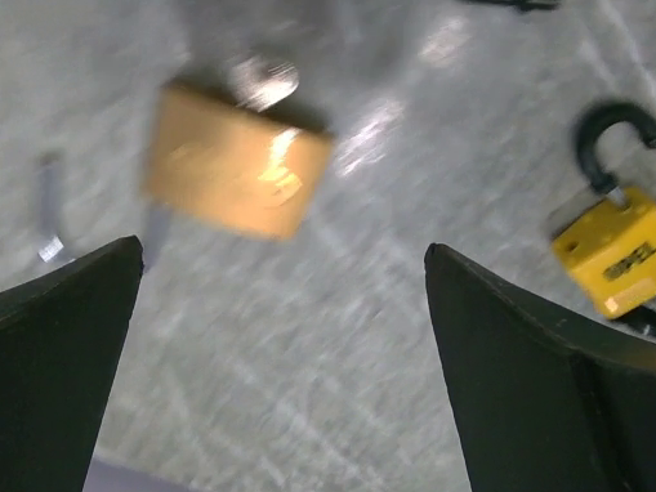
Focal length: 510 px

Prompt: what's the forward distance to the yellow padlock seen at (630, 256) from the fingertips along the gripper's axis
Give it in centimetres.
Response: 3

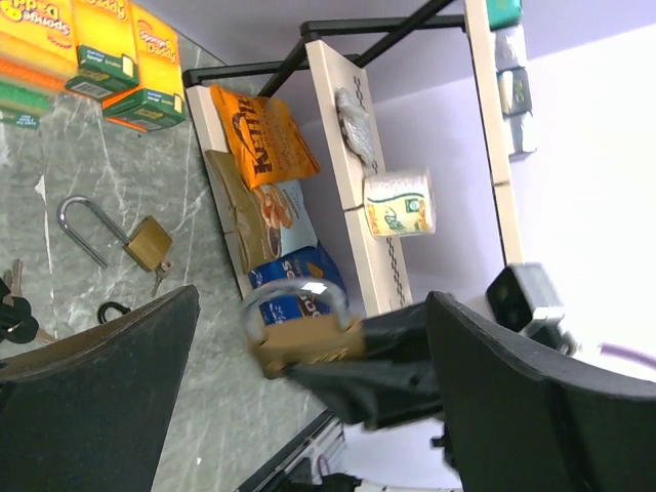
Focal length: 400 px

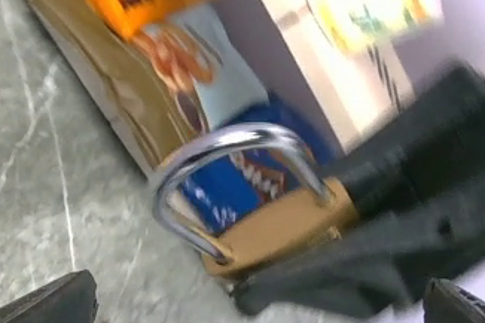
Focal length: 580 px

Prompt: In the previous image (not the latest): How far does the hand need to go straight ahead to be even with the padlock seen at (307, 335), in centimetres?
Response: 3

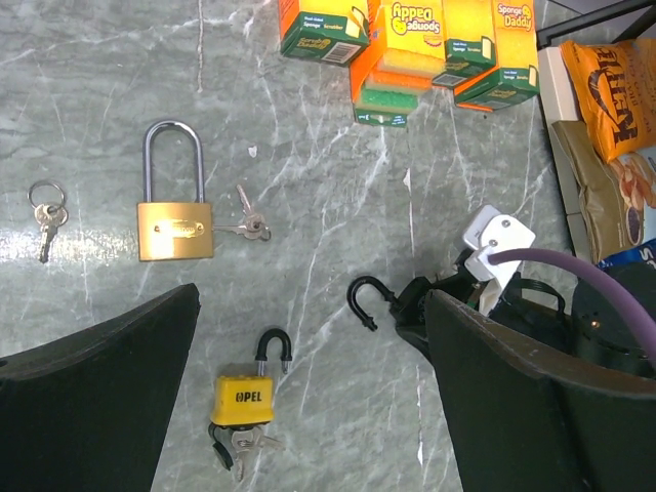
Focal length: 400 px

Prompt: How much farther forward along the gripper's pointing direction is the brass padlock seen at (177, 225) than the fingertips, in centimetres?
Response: 13

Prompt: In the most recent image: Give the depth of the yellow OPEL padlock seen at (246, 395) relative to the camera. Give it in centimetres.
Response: 32

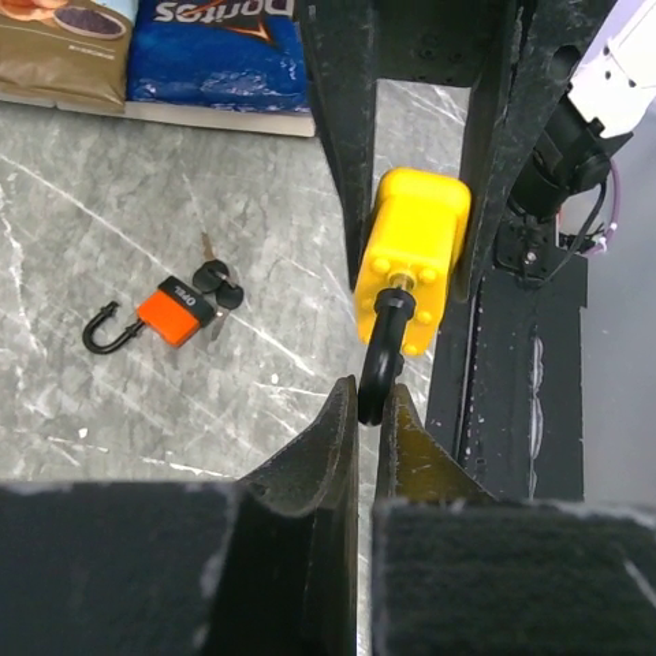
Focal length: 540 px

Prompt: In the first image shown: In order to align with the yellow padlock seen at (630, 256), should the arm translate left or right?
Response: right

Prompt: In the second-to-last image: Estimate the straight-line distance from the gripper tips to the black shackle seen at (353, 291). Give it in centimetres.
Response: 26

